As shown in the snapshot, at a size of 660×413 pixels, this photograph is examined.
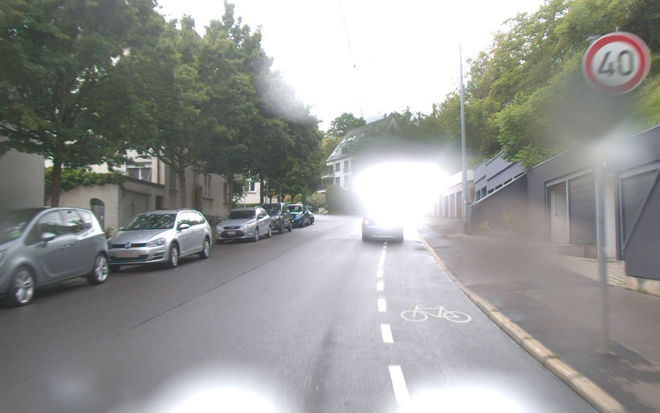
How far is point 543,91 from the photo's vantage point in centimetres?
2645

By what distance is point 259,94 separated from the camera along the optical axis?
30.4 m

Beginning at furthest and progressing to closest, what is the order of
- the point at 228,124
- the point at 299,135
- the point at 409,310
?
the point at 299,135 → the point at 228,124 → the point at 409,310

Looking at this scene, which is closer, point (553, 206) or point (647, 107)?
point (647, 107)

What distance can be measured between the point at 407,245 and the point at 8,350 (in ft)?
53.1

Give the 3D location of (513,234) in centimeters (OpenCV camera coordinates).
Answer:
(847, 124, 2627)

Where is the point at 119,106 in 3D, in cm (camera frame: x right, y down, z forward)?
(-684, -309, 1858)

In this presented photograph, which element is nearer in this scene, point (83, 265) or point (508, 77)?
point (83, 265)

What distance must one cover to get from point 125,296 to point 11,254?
6.13 feet

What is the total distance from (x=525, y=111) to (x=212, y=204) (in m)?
22.0

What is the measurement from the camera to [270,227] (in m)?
28.1

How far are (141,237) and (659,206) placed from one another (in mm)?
11303

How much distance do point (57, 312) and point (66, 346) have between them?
2.84 meters

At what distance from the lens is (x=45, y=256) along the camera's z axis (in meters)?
9.95

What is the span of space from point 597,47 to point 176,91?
46.7ft

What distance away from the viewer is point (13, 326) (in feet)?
25.1

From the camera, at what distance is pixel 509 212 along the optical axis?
2660 cm

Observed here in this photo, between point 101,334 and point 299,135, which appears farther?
point 299,135

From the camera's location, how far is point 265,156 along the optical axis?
114 feet

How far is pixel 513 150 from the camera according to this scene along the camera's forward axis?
27.6 meters

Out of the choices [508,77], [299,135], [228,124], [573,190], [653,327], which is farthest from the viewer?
[299,135]

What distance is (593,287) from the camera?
9641 millimetres

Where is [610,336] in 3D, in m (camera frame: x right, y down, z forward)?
(2.97, 1.31, 6.02)
